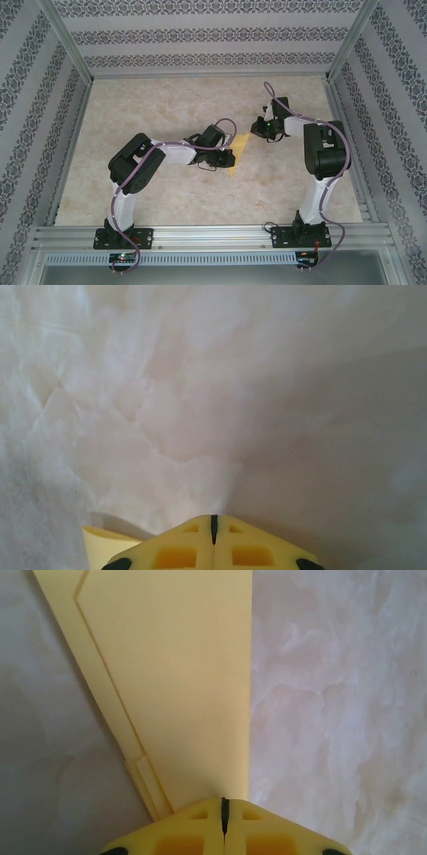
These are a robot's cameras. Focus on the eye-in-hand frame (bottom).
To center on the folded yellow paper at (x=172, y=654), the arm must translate left.
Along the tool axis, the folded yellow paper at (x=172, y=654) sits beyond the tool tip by 0.008 meters.
